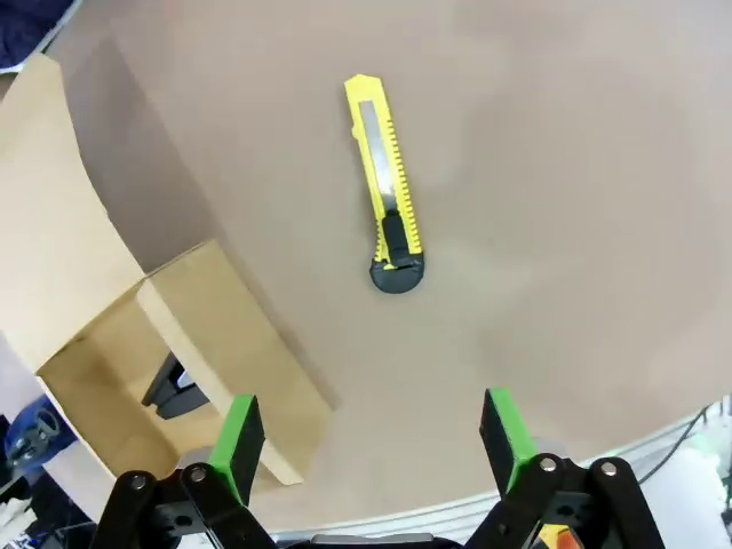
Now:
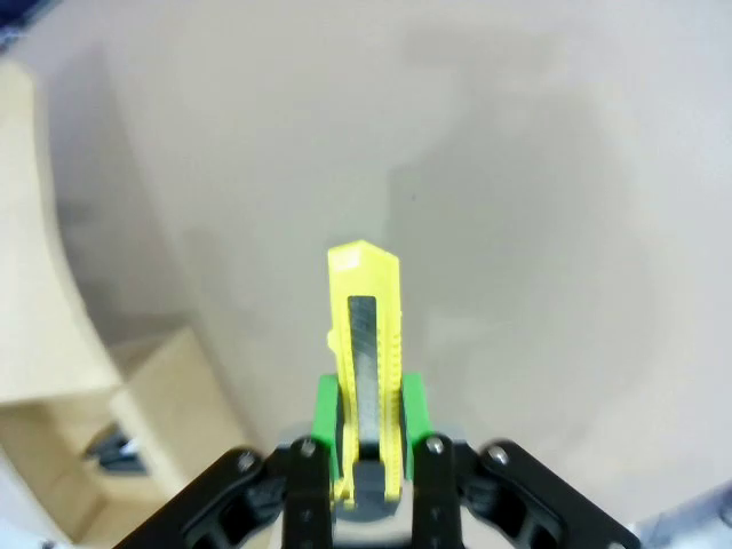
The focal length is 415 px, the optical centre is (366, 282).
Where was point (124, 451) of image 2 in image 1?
[180, 383]
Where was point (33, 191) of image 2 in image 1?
[68, 139]
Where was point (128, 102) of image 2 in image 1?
[139, 71]
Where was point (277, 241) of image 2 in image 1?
[272, 142]
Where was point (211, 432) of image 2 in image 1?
[242, 332]
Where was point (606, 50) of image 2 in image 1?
out of view
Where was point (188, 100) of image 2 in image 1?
[182, 54]
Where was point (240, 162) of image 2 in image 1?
[231, 87]
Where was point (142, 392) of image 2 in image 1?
[168, 284]
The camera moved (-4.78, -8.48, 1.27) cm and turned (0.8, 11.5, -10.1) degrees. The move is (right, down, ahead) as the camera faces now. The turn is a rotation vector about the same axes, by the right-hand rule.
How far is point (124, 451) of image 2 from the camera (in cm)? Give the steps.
In image 1: (180, 383)
Lens distortion: too large to triangulate
Depth by eye: about 29.6 cm
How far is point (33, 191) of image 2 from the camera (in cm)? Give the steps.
In image 1: (68, 139)
Lens distortion: too large to triangulate
Depth by eye: about 16.5 cm
